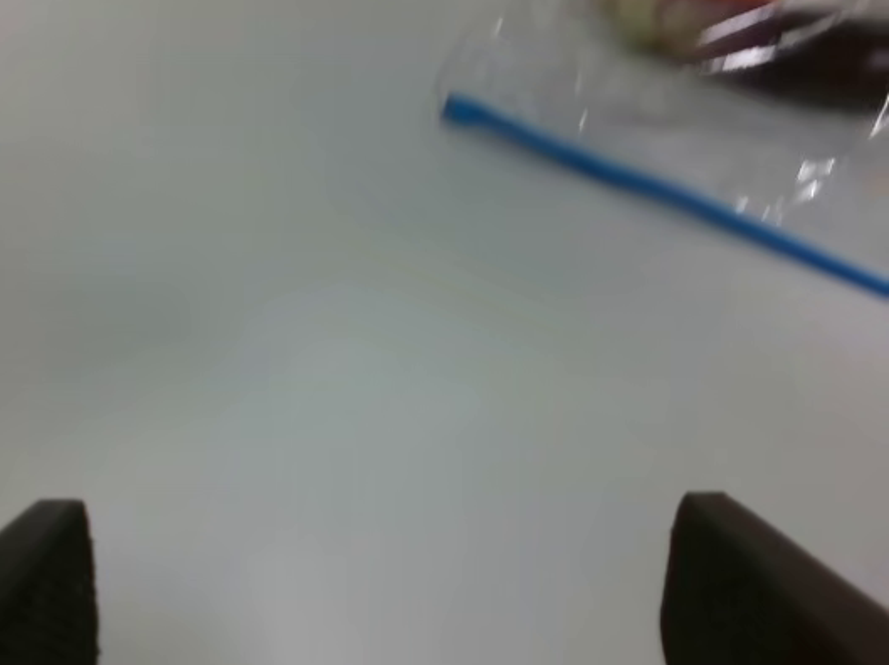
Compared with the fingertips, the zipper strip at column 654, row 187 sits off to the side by 127 mm right.
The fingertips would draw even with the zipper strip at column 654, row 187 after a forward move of 332 mm.
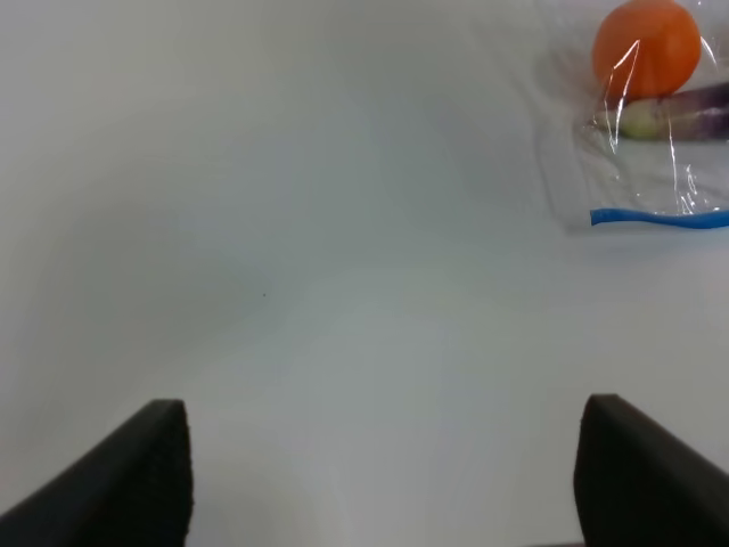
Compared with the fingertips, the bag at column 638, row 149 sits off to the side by 182 mm right.
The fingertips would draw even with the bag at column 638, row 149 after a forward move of 370 mm.
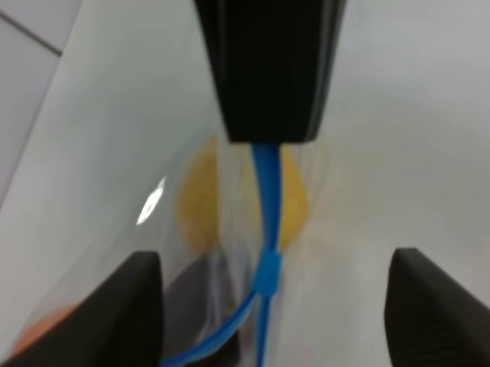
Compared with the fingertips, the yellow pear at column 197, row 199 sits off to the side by 45 mm left.
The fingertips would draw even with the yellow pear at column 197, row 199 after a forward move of 217 mm.
